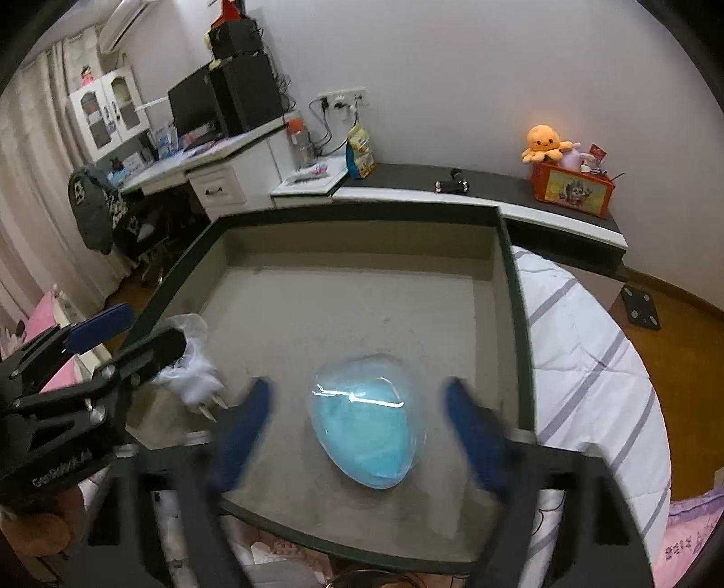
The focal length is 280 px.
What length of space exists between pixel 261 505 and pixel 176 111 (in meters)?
1.95

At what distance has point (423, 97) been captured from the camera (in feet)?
2.92

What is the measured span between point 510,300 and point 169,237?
77.58 inches

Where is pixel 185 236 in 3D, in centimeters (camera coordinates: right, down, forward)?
(-122.0, -53.0, 168.0)

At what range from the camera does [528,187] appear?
0.91 meters

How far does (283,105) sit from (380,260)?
1.33 m

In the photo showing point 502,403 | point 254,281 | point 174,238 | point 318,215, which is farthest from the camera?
point 174,238

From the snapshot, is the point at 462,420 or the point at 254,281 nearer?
the point at 462,420

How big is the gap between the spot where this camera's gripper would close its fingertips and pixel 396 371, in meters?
0.05

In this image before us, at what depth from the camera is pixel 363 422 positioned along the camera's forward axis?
0.14 meters

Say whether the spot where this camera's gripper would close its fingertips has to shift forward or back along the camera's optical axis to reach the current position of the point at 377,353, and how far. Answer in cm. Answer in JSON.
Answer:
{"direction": "forward", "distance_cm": 6.2}

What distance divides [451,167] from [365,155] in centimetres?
38.9

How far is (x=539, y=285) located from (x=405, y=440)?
171mm

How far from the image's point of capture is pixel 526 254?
9.13 inches

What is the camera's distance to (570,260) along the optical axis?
0.78 m

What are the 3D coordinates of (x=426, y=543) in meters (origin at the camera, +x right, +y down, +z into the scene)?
(0.038, 0.124, 0.106)

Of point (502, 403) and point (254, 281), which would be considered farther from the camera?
point (254, 281)

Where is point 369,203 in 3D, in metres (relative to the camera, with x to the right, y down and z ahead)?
(0.011, -0.090, 0.225)

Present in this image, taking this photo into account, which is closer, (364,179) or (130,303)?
(364,179)

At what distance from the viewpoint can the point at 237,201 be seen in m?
1.02

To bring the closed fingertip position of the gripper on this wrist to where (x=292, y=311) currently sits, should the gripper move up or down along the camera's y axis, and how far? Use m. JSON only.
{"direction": "up", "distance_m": 0.036}

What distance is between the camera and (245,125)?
3.088ft

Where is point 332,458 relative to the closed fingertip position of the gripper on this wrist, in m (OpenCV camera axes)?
(-0.014, 0.046, 0.010)

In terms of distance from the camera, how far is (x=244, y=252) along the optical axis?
292 millimetres

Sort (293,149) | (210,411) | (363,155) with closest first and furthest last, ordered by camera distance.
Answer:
(210,411) < (363,155) < (293,149)

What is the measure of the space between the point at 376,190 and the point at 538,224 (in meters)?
0.62

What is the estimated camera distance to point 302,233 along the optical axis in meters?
0.26
